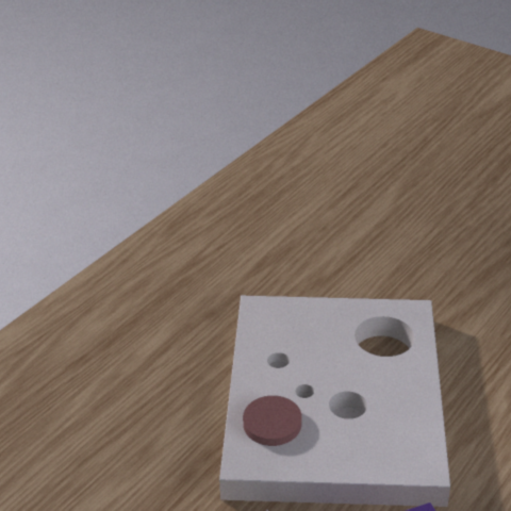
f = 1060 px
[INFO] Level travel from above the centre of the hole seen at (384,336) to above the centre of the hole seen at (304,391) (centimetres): 8.6 cm
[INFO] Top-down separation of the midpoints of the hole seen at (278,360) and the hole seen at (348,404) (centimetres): 6.8 cm
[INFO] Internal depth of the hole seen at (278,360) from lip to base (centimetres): 0.9 cm
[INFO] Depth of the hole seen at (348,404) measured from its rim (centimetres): 1.6 cm
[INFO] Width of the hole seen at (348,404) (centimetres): 2.7 cm
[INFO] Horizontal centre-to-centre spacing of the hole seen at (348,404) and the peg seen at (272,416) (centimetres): 5.7 cm
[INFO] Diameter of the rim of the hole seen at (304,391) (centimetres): 1.4 cm
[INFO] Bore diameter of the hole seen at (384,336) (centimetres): 4.6 cm
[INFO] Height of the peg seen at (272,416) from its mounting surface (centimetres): 0.7 cm
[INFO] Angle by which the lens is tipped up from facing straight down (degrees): 52 deg
